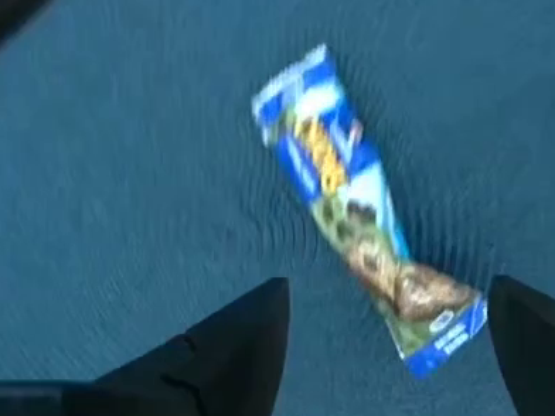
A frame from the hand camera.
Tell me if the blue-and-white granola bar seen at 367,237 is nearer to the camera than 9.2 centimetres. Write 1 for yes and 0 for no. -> 0
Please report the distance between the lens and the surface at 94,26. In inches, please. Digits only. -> 9.1
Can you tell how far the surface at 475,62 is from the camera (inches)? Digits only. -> 7.3
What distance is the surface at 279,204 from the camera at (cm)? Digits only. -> 21.7
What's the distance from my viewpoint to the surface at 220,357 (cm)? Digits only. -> 6.9
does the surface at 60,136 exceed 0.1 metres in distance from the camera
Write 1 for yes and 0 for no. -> 1
